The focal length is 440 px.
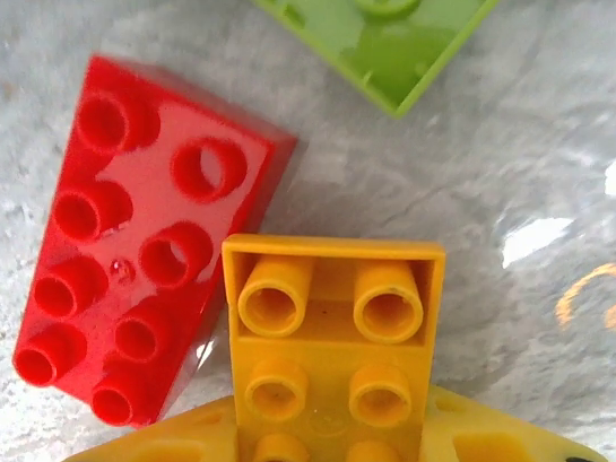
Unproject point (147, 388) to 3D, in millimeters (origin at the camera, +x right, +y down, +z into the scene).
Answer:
(-30, 30, 83)

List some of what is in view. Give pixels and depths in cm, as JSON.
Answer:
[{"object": "yellow brick", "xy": [332, 337], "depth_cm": 6.7}]

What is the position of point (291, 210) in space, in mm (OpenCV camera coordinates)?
(-3, -4, 89)

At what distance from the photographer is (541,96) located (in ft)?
0.246

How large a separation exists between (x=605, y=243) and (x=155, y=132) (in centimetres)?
8.1

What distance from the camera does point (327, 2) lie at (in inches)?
2.71

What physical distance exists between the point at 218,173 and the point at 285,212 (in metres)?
0.021

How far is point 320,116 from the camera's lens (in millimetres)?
83

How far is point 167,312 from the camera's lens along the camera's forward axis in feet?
0.257

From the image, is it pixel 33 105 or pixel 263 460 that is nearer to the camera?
pixel 263 460

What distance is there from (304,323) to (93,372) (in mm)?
46

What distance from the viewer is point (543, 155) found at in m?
0.077

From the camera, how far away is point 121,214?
2.90 inches

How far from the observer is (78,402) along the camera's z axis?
0.113 meters

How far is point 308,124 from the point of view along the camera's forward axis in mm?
83

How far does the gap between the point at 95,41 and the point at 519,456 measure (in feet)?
0.339
